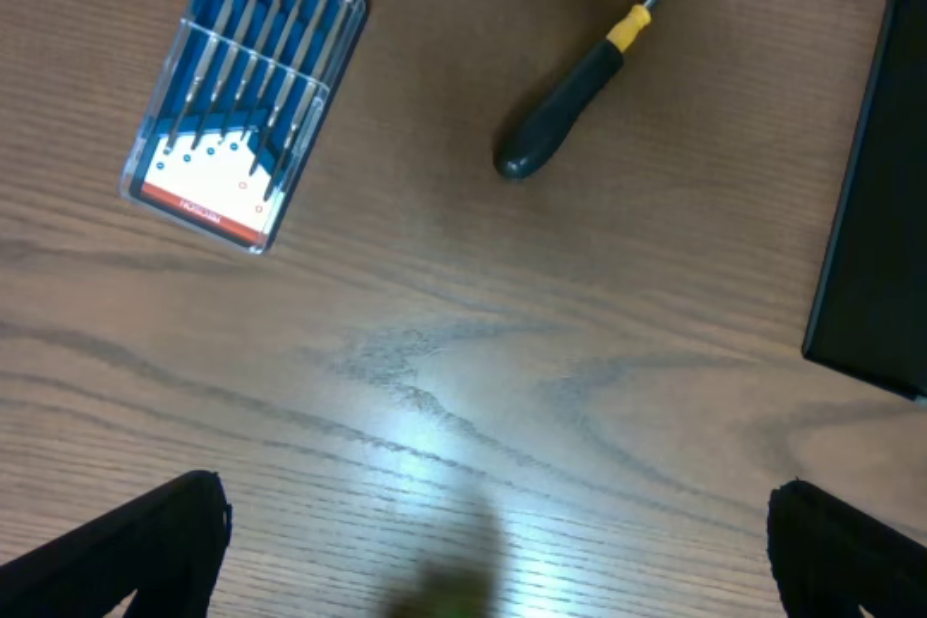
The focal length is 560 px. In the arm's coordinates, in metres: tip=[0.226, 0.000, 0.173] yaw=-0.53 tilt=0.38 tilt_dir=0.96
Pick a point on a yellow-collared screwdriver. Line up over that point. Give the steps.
Yellow-collared screwdriver: at (534, 143)
Going straight down, the gripper lands at: (487, 348)
Offset right in the image ≈ 0.020 m
Offset up in the image ≈ 0.098 m
Image right, in the arm's axes = (cos(yaw), sin(yaw)) = (cos(-0.53), sin(-0.53)) = (0.863, -0.506)
Image up, in the arm's axes = (-sin(yaw), cos(yaw)) = (0.506, 0.863)
Move = offset right × image right + offset up × image up = 0.020 × (0.863, -0.506) + 0.098 × (0.506, 0.863) = (0.067, 0.074) m
New position = tip + move = (0.226, 0.000) + (0.067, 0.074) = (0.293, 0.074) m
Length of the move = √(0.067² + 0.074²) = 0.100 m
Lined up before the move (within 0.02 m)? 0.100 ≥ 0.02, so no
